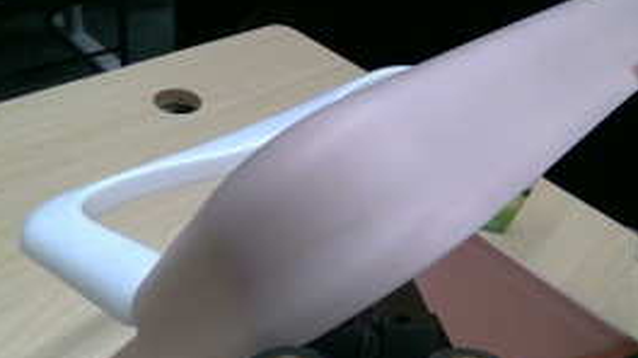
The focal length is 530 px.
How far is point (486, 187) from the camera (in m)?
0.082
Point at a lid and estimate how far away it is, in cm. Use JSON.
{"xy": [421, 175], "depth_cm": 7.8}
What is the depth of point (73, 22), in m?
1.757
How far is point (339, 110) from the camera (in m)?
0.078
